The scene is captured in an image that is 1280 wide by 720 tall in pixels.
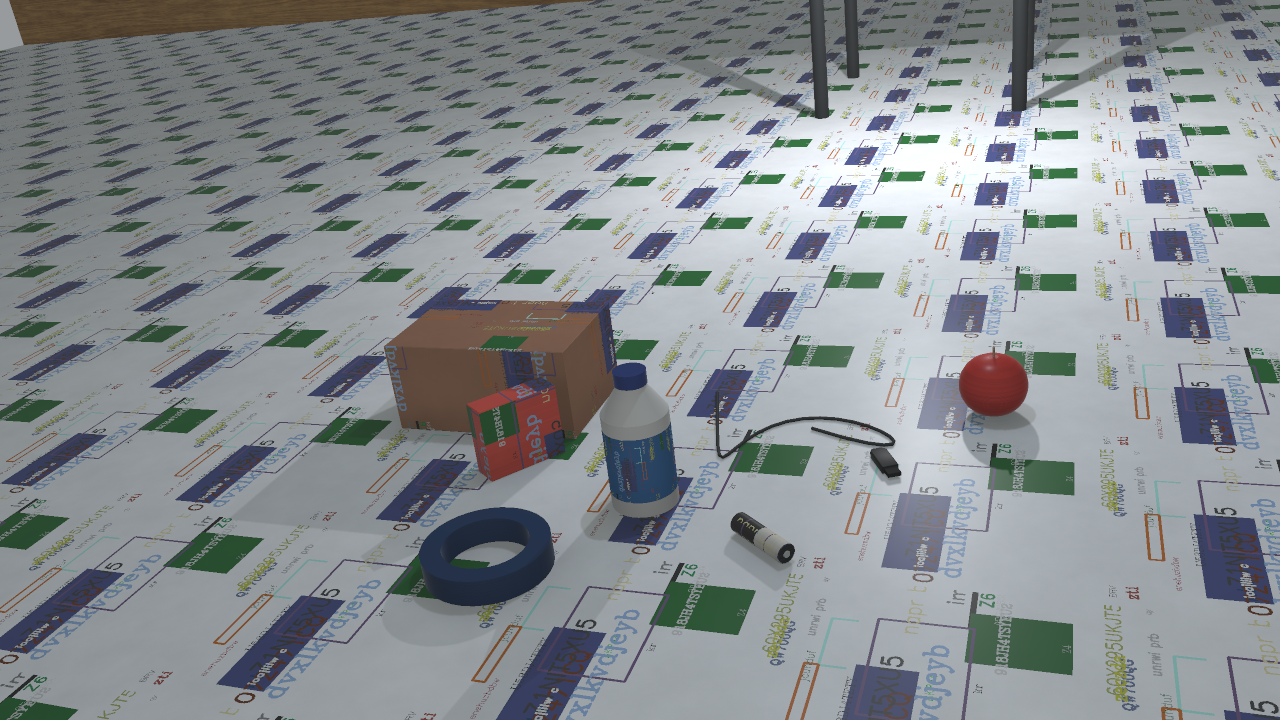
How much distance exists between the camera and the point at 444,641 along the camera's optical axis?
901 millimetres

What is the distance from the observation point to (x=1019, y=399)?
1.101 meters

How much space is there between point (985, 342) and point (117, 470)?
0.958 meters

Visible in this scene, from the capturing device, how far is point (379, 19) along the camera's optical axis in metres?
4.844

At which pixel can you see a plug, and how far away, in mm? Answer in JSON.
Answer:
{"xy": [885, 462], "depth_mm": 1056}

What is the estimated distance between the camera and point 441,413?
122.8 cm

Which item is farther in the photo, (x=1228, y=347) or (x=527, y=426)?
(x=1228, y=347)

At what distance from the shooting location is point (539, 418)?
113.2cm

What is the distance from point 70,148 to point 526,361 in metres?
2.336

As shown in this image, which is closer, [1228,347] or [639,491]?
[639,491]

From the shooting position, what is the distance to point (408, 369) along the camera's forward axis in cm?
121.7

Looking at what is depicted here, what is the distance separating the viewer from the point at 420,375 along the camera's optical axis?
1.215m

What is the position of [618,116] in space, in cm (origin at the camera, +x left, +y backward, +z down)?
(4.8, -257.1, -54.3)

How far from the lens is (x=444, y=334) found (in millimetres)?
1225

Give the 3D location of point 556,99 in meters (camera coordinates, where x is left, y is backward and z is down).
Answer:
(0.205, -2.831, -0.639)

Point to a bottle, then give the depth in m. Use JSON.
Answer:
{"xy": [638, 445], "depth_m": 1.002}

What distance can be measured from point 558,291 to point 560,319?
0.369m

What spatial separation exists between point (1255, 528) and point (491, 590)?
0.610 metres
